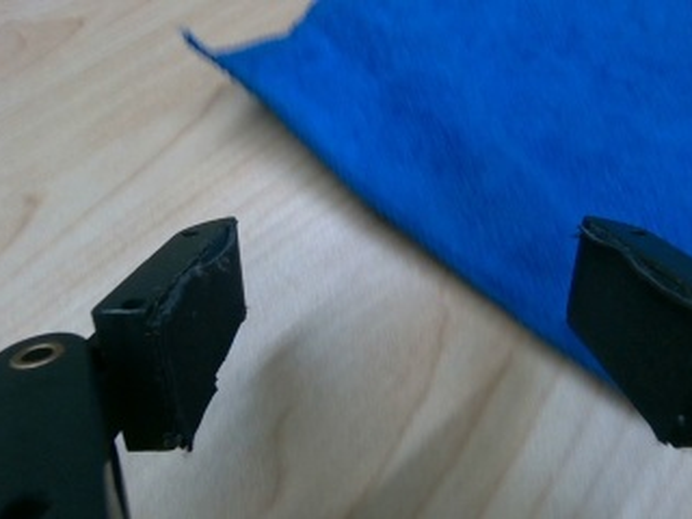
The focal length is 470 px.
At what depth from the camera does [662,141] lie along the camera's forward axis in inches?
5.38

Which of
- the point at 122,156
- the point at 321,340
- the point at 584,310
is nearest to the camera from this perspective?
the point at 584,310

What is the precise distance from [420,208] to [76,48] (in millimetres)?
133

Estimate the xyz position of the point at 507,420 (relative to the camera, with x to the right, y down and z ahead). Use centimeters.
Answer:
(3.7, 3.7, 10.4)

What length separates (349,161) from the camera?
13.6 centimetres

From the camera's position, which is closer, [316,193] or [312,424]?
[312,424]

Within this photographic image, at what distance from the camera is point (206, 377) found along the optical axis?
8.3 centimetres

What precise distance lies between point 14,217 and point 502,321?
136 mm

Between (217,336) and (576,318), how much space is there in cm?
7.7

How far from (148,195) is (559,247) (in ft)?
0.378

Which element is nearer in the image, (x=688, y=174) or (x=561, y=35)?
(x=688, y=174)

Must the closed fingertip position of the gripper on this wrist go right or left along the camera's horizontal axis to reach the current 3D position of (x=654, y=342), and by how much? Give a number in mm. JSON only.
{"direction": "right", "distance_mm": 33}

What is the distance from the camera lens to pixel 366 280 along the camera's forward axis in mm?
122

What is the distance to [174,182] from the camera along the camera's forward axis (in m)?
0.139

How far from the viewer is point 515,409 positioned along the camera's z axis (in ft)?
0.346

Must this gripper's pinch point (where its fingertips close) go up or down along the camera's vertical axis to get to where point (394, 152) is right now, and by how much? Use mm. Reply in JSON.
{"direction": "up", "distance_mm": 38}

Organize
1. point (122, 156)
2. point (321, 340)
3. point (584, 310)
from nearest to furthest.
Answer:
point (584, 310) → point (321, 340) → point (122, 156)

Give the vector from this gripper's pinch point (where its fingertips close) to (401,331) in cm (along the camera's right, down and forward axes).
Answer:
(-0.4, 1.1, 0.4)

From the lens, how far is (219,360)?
0.288ft

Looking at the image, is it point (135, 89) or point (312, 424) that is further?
point (135, 89)

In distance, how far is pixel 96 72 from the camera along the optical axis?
6.32 inches

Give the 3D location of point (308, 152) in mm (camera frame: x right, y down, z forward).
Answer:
(-11, -32, 142)

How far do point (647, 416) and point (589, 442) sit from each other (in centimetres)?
2.9

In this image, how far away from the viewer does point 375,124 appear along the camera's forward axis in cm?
14.3

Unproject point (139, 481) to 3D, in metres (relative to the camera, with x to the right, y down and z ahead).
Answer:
(-0.044, 0.048, 0.103)

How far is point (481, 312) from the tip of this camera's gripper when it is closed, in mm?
19
